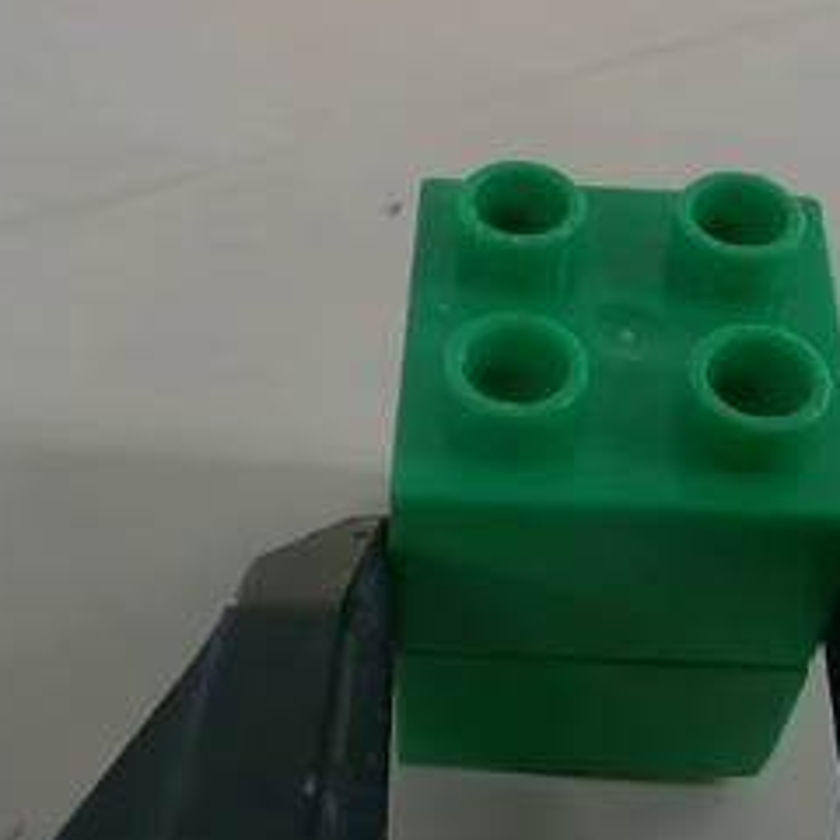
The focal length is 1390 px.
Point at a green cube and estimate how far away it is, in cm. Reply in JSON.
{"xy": [624, 484], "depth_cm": 9.0}
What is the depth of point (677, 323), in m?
0.10
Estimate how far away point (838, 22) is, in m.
0.19
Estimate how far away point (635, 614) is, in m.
0.10
